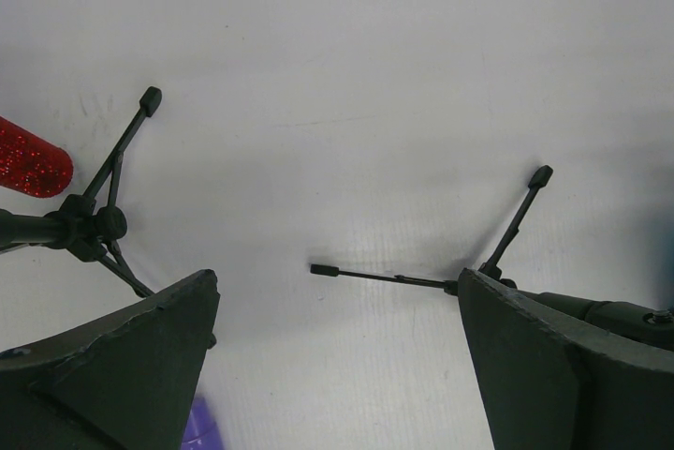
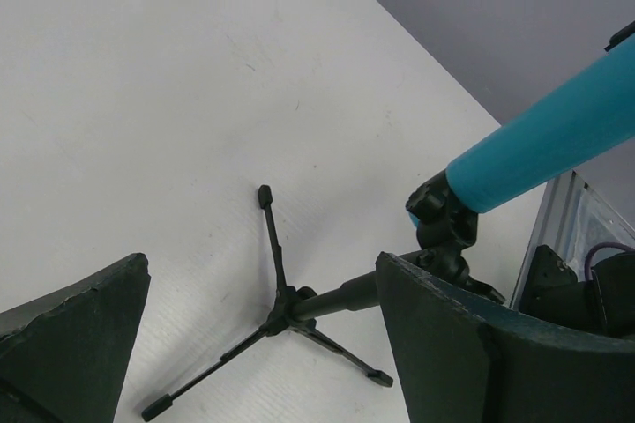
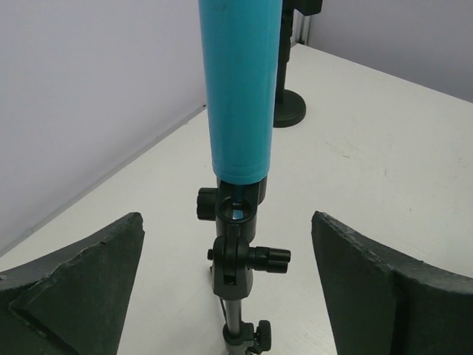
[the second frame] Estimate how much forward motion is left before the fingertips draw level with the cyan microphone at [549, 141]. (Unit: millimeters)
42 mm
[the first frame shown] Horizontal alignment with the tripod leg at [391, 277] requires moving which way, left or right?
right
